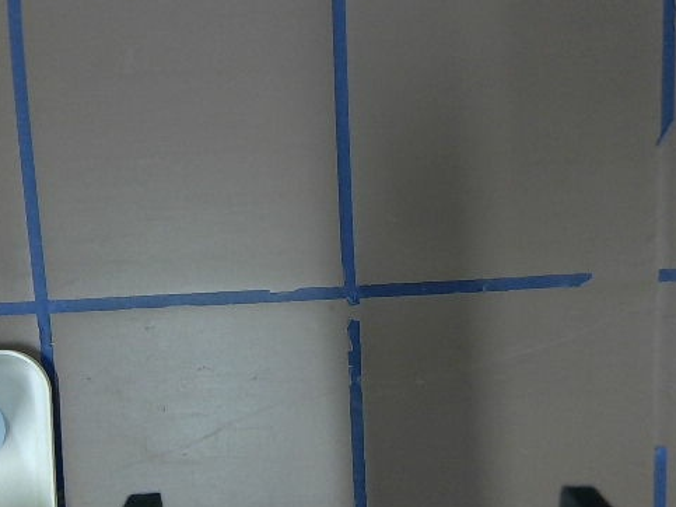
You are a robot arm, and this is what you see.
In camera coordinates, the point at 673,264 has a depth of 20.2 in.
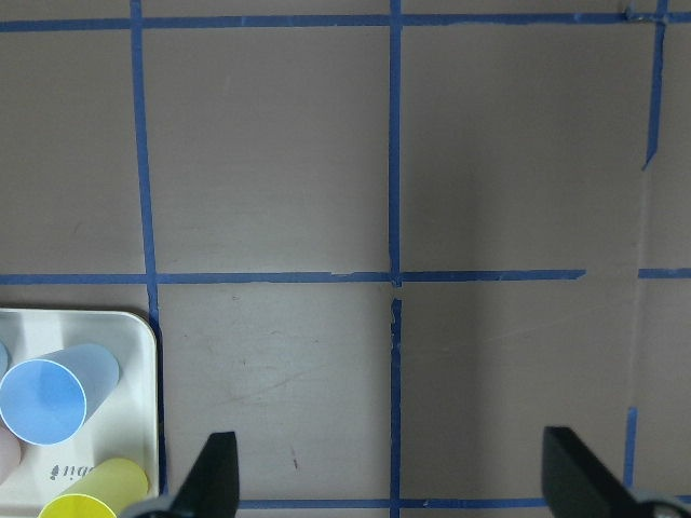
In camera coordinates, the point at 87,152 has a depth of 18.8 in.
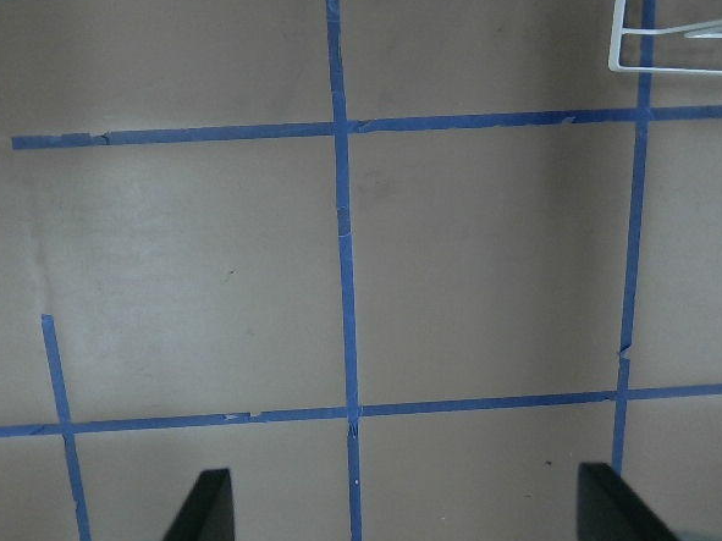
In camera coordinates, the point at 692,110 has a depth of 17.7 in.
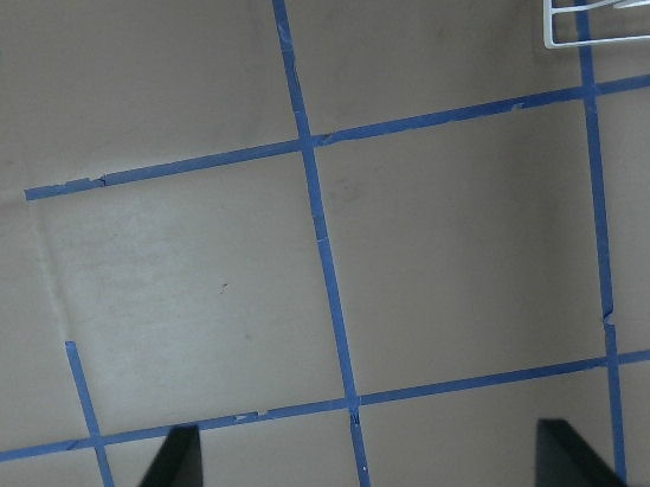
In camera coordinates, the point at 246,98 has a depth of 18.2 in.
